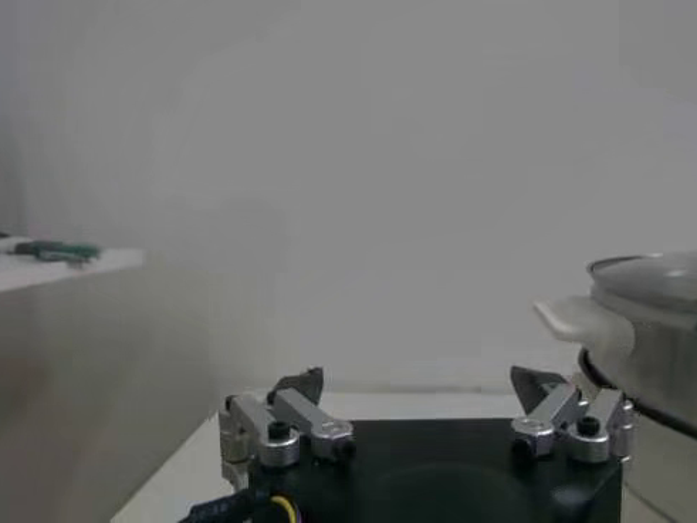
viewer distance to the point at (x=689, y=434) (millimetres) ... 222
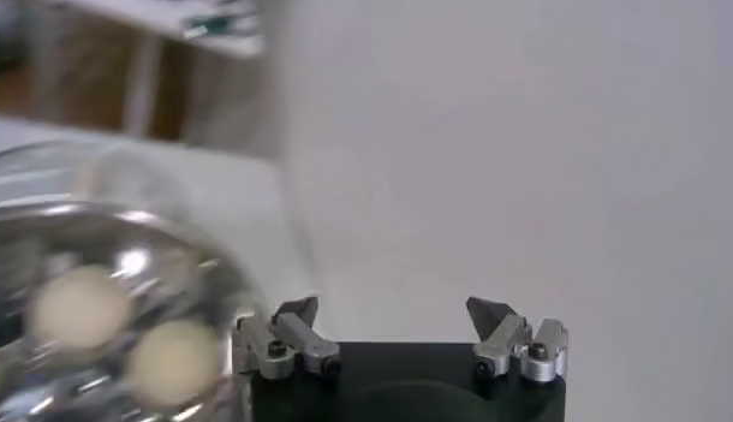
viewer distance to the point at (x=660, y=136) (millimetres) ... 294
